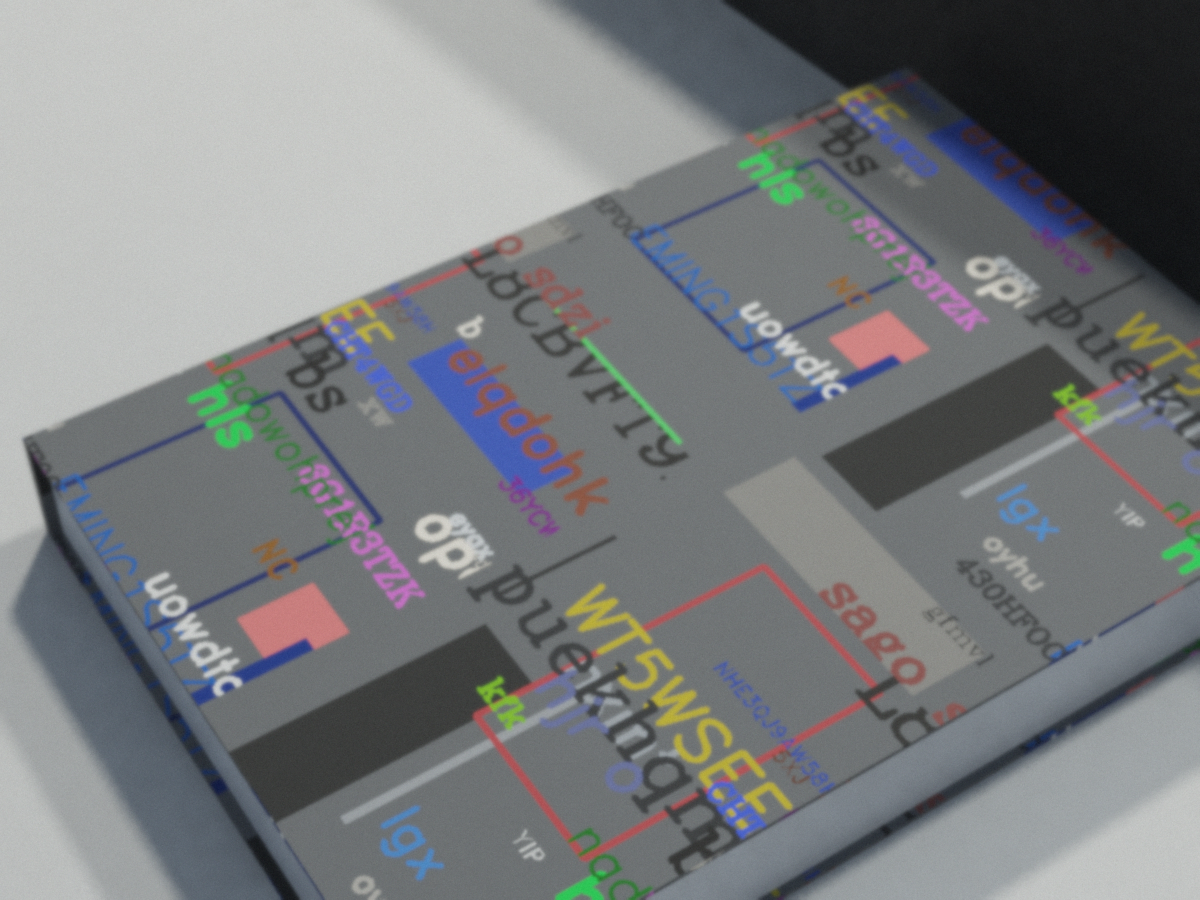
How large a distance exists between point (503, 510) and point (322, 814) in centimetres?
5.7

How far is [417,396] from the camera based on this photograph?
32.9 centimetres

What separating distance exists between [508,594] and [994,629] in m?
0.068

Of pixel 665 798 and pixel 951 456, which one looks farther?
pixel 951 456

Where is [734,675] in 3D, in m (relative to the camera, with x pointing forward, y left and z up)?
(0.294, -0.018, -0.031)

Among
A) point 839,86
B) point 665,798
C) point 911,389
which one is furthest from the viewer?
point 839,86

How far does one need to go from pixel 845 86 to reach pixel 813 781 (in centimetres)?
18.1

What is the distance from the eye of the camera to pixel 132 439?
1.057 ft

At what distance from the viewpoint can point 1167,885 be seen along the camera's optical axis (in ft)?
0.978

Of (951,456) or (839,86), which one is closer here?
(951,456)

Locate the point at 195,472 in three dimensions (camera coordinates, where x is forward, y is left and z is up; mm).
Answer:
(318, 60, -3)

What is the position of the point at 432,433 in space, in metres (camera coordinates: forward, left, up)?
(0.324, 0.025, 0.002)

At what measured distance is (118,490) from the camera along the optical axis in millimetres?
315

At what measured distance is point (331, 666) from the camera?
0.294m

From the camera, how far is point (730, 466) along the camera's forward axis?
32.0cm

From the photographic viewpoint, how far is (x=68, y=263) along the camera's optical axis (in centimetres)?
38.2

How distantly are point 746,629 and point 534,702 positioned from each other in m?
0.032

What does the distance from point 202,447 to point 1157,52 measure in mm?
167

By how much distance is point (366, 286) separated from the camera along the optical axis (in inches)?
14.93

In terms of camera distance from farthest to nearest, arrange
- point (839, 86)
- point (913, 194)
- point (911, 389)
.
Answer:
point (839, 86) > point (913, 194) > point (911, 389)

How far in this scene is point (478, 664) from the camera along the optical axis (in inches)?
11.59

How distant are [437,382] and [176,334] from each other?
6.2 cm
